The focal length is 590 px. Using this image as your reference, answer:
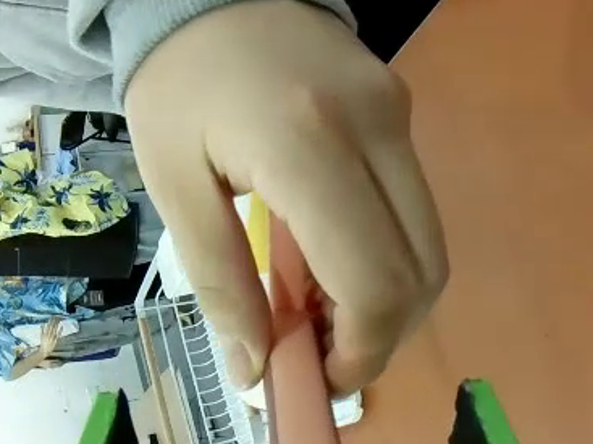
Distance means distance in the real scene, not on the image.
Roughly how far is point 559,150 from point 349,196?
0.943 feet

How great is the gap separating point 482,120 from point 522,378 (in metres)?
0.216

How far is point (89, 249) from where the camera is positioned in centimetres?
188.9

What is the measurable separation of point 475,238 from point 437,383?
0.504 ft

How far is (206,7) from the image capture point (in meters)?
0.191

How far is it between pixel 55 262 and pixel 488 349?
1.689 metres

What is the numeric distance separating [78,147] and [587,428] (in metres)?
4.697

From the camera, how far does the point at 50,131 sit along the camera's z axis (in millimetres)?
4739

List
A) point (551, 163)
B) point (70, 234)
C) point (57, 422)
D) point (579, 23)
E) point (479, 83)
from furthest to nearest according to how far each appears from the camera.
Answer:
point (57, 422) → point (70, 234) → point (479, 83) → point (551, 163) → point (579, 23)

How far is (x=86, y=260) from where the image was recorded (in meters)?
1.900

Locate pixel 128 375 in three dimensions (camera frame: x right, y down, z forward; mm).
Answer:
(-1713, 1545, 5647)

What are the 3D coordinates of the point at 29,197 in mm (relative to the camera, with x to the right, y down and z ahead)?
(-869, -87, 1778)

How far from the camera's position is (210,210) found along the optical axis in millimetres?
196

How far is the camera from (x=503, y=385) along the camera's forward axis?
0.461 metres

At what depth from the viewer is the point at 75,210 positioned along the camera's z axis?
1.806 metres

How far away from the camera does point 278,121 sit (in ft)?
0.577

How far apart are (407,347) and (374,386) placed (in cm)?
8.2

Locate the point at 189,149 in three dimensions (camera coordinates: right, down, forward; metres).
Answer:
(-0.036, -0.025, 0.194)

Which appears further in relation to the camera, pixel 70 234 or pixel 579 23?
pixel 70 234

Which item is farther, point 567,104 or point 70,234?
point 70,234

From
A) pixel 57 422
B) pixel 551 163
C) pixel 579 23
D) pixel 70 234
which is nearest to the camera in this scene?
pixel 579 23

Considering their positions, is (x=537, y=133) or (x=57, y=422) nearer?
(x=537, y=133)

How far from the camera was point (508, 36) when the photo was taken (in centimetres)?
42.9
